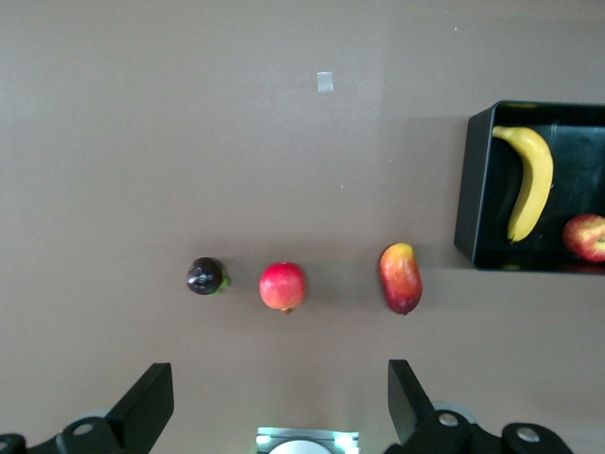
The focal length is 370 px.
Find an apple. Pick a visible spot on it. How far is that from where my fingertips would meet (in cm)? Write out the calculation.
Where the fingertips would meet: at (282, 369), depth ≈ 16.4 cm
Apple: at (584, 231), depth ≈ 57.9 cm
Forward = object depth − fingertip depth = 57.9 − 16.4 = 41.5 cm
Right of the fingertips ≈ 45.6 cm
Down from the fingertips ≈ -6.2 cm
Straight-line distance = √(forward² + right² + down²) = √(41.5² + 45.6² + (-6.2)²) = 62.0 cm
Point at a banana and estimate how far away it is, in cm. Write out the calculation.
Pixel: (524, 139)
Edge pixels: (519, 127), (534, 226)
Span in pixels = √((534 − 519)² + (226 − 127)²) = 100 px
True span ≈ 16.0 cm
Distance = focal length × true span / span in pixels = 370 × 16.0 / 100 = 59.2 cm
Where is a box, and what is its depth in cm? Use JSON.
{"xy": [572, 128], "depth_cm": 59.3}
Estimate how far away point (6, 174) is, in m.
0.618
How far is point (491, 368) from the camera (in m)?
0.680
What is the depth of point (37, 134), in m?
0.603
